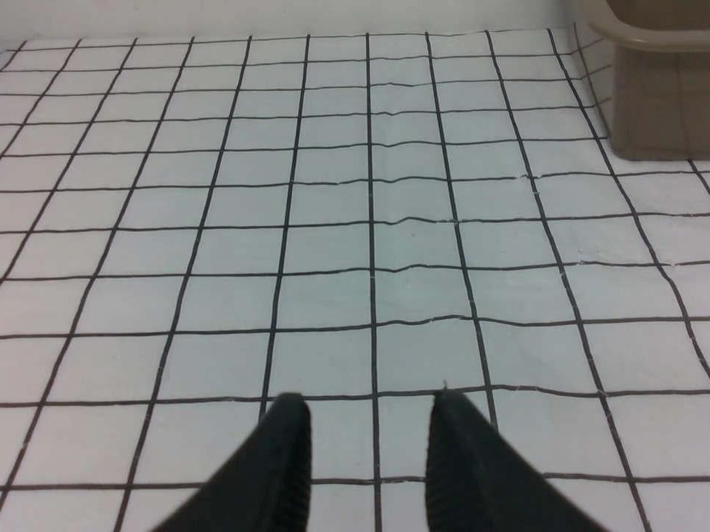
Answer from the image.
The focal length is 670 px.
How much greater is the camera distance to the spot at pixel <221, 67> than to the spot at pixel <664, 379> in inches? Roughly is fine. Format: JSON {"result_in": 9}
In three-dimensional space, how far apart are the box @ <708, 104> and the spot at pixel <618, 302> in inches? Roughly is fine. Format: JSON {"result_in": 5}
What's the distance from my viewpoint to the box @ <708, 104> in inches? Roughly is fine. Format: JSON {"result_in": 14}
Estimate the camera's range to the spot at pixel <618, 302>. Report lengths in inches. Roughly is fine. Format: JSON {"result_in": 13}
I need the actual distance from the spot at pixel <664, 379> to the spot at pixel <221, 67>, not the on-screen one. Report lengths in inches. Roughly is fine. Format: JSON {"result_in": 16}
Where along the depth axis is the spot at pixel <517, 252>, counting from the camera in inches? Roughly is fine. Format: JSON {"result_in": 14}
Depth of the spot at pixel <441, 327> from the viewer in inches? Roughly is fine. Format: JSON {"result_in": 12}
